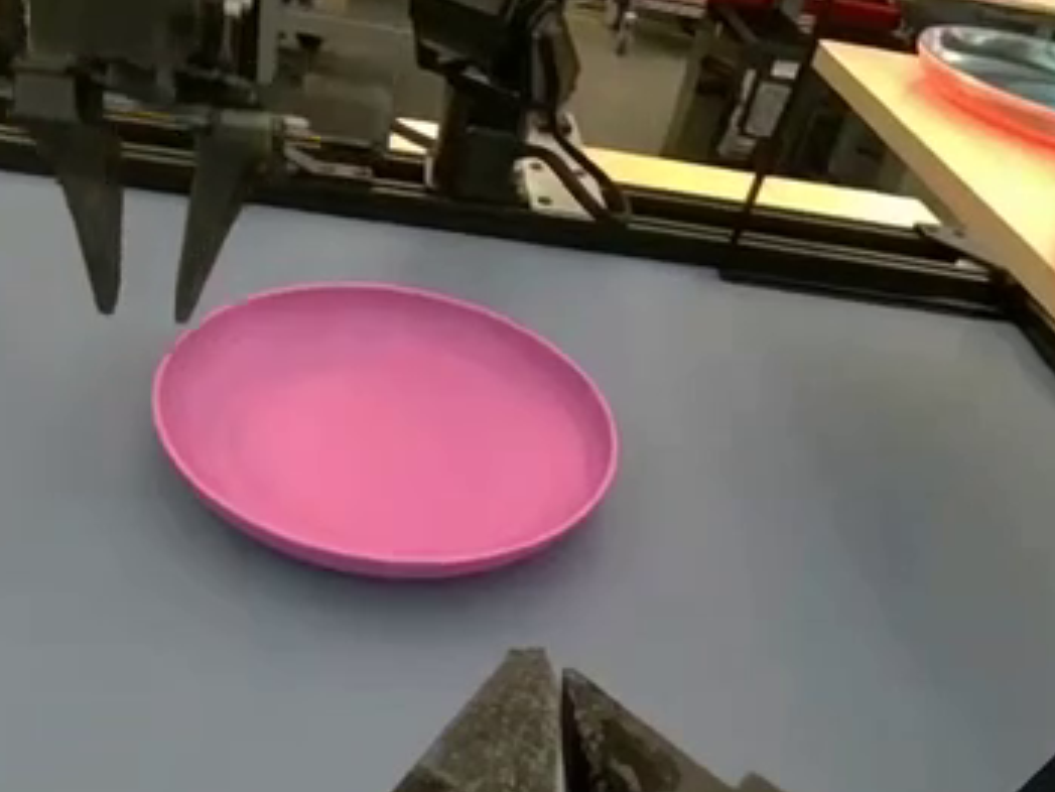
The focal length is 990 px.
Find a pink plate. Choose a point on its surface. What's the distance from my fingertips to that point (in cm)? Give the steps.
Where the fingertips would meet: at (541, 687), depth ≈ 10.9 cm
Pink plate: at (391, 433), depth ≈ 42.8 cm
Forward = object depth − fingertip depth = 42.8 − 10.9 = 31.9 cm
Right of the fingertips ≈ -3.4 cm
Down from the fingertips ≈ -5.6 cm
Total distance = √(forward² + right² + down²) = √(31.9² + (-3.4)² + (-5.6)²) = 32.6 cm
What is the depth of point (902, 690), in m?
0.37
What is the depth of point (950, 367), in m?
0.57
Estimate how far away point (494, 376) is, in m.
0.46
